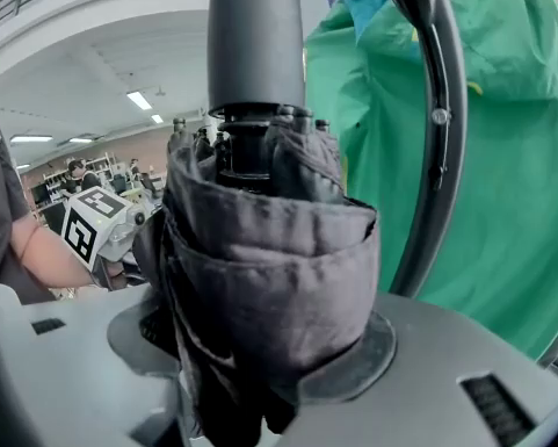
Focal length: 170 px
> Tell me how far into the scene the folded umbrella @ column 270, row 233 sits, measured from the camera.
roughly 5.2 cm
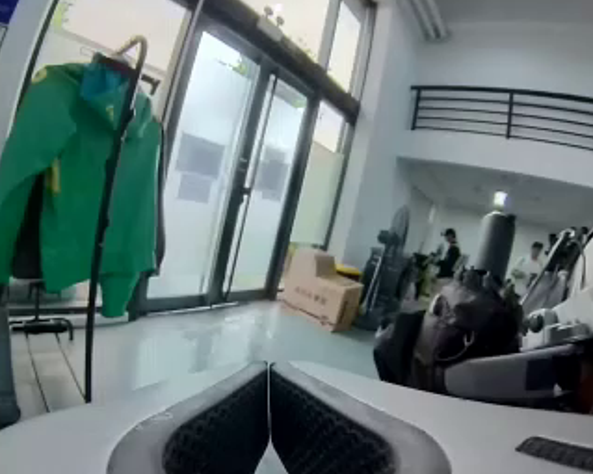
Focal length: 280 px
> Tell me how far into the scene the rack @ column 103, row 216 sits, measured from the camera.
roughly 62.9 cm
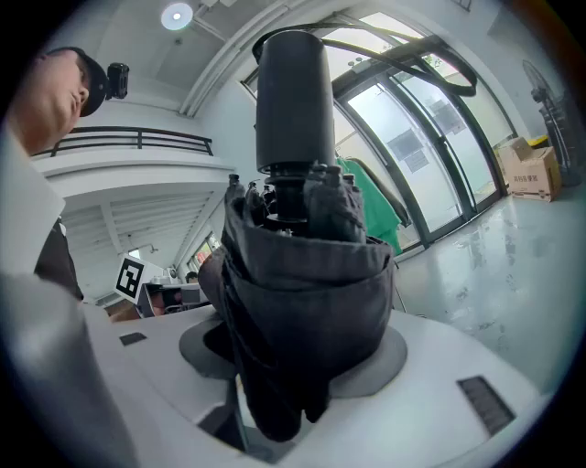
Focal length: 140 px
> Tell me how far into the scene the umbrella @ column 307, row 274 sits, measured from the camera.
roughly 4.8 cm
